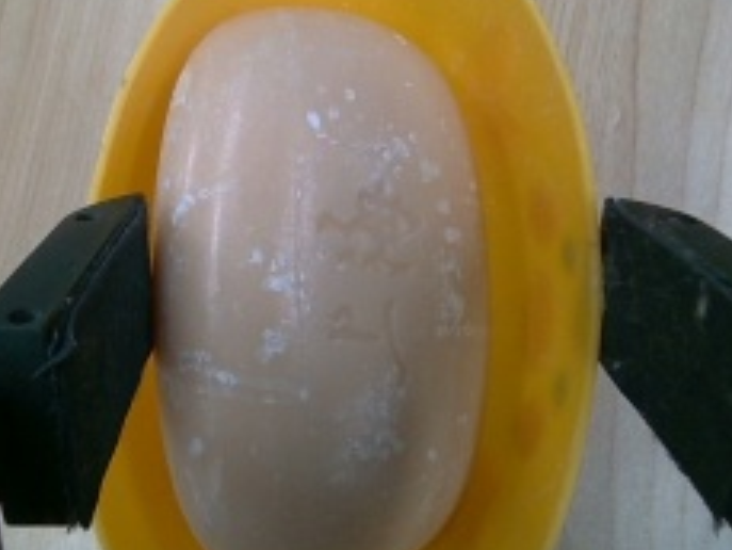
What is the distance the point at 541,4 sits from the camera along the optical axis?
0.158 metres

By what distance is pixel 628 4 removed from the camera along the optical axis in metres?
0.159

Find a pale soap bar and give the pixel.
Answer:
[321,282]

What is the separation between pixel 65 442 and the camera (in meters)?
0.067

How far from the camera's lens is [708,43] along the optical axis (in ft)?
0.525

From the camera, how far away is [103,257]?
7.6 centimetres

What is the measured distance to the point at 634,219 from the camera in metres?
0.091

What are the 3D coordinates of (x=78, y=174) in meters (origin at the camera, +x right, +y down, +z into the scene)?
(-0.066, -0.023, 0.153)

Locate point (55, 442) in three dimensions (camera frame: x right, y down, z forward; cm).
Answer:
(-3.1, 1.6, 6.7)

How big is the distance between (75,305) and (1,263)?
0.100 metres

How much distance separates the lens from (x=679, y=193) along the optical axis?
6.25 inches

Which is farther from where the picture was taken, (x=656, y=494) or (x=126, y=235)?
(x=656, y=494)

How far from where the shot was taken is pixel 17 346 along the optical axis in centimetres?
6.3

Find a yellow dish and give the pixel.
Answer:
(538, 91)

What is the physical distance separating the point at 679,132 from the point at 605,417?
0.065 metres

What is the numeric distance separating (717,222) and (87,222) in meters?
0.135

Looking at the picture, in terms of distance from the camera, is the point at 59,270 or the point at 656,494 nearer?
the point at 59,270

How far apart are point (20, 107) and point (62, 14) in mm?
24
